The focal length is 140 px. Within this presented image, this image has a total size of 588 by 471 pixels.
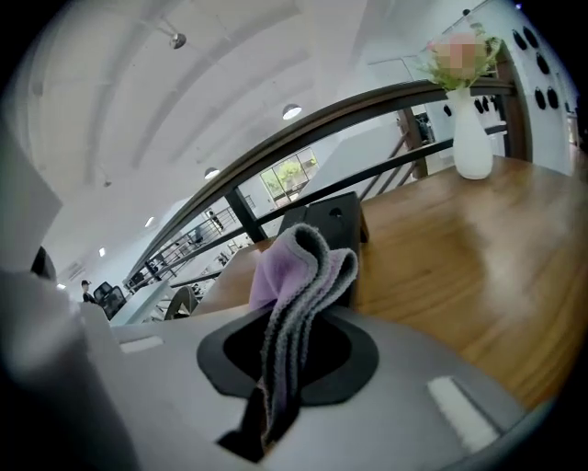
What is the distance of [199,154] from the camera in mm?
4410

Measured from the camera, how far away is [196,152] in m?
4.24

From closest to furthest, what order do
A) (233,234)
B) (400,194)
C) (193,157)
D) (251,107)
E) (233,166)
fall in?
(400,194)
(233,166)
(233,234)
(251,107)
(193,157)

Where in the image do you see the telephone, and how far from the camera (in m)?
(327, 221), 0.165 m

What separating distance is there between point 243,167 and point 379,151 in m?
1.90

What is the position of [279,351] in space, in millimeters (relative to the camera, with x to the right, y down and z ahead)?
(-7, 69, 67)

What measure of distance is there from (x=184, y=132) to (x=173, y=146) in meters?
0.65

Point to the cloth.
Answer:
(299, 276)

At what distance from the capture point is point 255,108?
3.66 metres

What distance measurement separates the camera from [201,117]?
3.03 m

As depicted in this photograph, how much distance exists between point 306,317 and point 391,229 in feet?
0.88

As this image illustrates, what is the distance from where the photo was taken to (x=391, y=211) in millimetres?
301

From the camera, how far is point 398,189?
36.5 centimetres

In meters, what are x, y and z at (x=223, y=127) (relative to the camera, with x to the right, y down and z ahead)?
(-2.391, -3.742, 3.892)

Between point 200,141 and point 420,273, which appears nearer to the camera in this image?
point 420,273

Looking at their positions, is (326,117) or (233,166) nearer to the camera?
(326,117)

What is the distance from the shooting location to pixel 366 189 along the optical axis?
169.3cm

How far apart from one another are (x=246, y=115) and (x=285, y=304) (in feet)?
18.97

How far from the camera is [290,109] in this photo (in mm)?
2963
